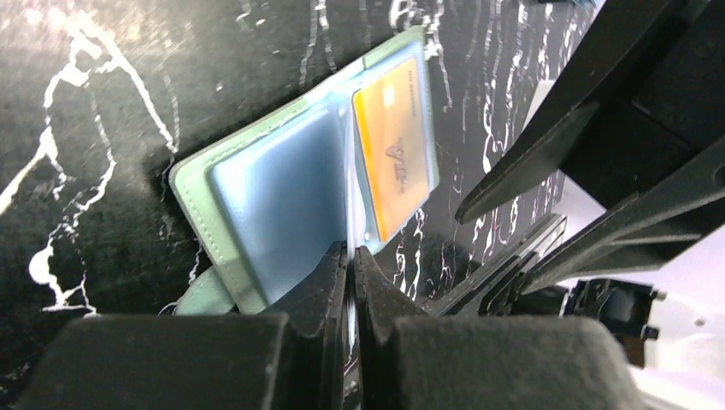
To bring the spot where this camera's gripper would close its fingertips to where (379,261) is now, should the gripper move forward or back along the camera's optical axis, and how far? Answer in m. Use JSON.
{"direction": "forward", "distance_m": 0.075}

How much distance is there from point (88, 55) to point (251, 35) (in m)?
0.053

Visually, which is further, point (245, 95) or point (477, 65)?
point (477, 65)

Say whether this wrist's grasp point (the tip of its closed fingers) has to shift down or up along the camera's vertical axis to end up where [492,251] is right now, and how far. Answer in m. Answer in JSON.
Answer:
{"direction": "down", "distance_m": 0.029}

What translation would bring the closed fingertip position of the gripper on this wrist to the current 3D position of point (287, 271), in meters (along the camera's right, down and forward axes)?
(-0.027, 0.009, 0.007)

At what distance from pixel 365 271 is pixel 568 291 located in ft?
1.379

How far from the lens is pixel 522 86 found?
1.217ft

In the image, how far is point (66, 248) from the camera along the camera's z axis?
0.100m

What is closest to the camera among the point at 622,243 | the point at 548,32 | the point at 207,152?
the point at 207,152

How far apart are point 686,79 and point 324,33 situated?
150 mm

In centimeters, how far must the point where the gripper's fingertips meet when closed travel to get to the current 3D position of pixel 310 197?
2.9

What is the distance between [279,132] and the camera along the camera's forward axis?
139 millimetres

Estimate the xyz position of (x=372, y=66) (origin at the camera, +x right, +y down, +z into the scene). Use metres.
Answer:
(0.008, -0.068, 0.176)

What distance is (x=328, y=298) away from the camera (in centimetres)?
8.9

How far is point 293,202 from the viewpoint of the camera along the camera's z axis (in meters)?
0.151

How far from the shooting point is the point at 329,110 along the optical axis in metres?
0.156

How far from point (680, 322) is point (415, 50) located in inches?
15.08

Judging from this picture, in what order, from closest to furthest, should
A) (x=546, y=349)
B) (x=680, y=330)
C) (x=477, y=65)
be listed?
(x=546, y=349), (x=477, y=65), (x=680, y=330)

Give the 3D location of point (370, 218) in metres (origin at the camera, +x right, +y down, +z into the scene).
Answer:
(0.008, 0.005, 0.192)

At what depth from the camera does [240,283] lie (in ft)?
0.469

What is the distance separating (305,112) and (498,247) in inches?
12.99

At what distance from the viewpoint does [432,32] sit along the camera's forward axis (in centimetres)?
22.1

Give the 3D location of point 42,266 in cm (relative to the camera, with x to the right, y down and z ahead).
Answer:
(-8.3, 1.6, 9.7)

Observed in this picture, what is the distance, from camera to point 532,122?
0.536 feet

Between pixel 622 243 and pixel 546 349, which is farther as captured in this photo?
pixel 622 243

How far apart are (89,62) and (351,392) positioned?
8.82 inches

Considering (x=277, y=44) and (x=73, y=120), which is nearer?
(x=73, y=120)
